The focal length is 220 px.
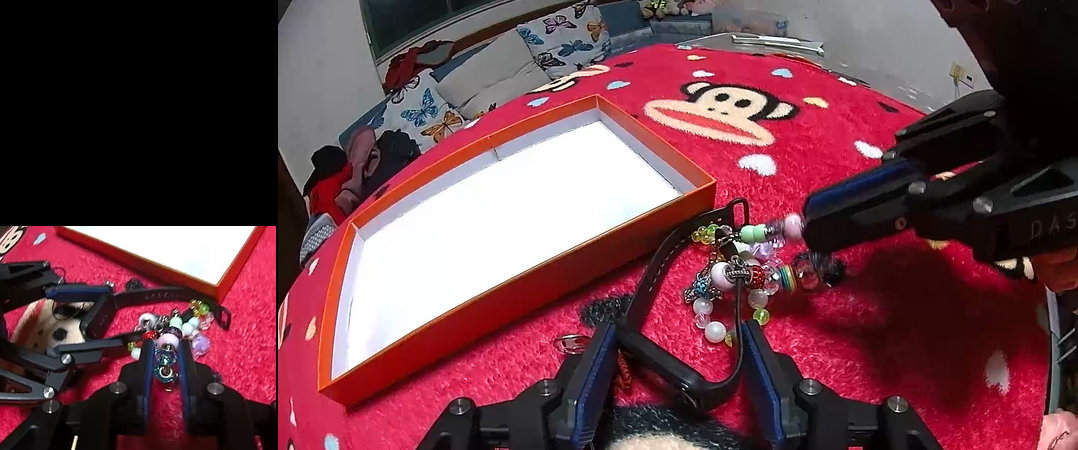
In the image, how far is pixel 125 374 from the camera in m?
0.098

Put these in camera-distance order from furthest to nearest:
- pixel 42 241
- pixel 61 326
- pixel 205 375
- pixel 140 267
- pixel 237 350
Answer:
pixel 42 241 → pixel 61 326 → pixel 140 267 → pixel 237 350 → pixel 205 375

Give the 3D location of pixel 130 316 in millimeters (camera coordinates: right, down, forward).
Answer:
(-7, -19, 204)

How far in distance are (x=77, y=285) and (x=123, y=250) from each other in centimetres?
5.8

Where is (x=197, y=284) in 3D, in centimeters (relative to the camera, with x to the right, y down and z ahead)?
(4.7, -4.2, 16.4)

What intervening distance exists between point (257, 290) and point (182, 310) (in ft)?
0.232

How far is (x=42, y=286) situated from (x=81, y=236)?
11.4cm

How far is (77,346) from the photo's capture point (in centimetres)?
15.4

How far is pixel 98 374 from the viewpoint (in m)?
0.187

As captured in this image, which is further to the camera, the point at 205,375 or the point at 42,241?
the point at 42,241

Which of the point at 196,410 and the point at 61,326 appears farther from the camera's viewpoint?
the point at 61,326

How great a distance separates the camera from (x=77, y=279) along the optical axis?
0.252 m

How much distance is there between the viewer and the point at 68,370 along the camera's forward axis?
149 mm

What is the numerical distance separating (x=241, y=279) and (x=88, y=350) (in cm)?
14.7

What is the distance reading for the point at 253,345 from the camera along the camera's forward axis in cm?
15.3

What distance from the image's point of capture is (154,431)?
0.151 metres

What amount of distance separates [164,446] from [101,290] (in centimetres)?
13.9

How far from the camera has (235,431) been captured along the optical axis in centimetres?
6.1

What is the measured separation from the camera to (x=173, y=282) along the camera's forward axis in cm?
19.0

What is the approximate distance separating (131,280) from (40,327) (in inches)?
4.70

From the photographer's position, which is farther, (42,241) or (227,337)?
(42,241)

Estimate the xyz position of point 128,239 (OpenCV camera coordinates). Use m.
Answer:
(-0.014, -0.120, 0.250)

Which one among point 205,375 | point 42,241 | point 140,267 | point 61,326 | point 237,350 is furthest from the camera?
point 42,241
